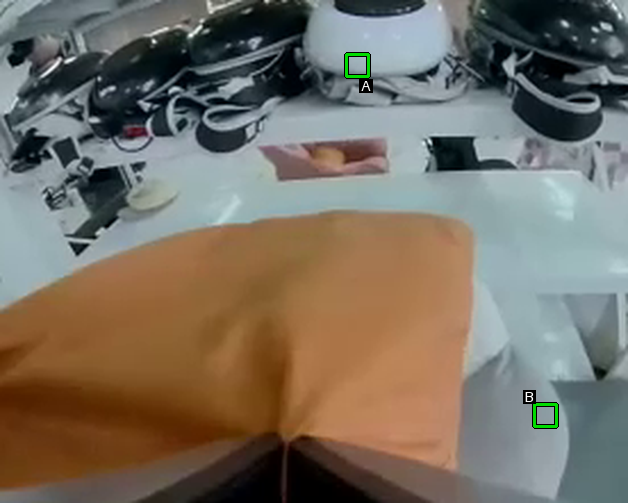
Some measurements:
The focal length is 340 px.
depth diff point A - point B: 10.4 cm
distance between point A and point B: 65.5 cm
